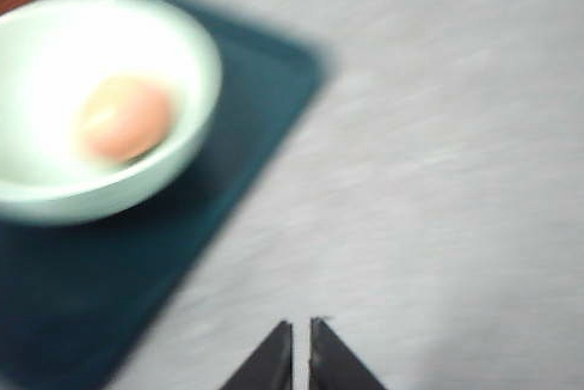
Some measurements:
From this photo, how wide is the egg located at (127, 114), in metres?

The span of the egg located at (127, 114) from edge to edge is 0.049 metres.

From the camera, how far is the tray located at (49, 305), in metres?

The tray located at (49, 305) sits 0.260 metres from the camera.

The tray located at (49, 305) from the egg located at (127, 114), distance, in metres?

The actual distance between the tray located at (49, 305) and the egg located at (127, 114) is close to 0.101 metres.

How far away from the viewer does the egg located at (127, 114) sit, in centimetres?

The egg located at (127, 114) appears at a camera distance of 27.8 centimetres.

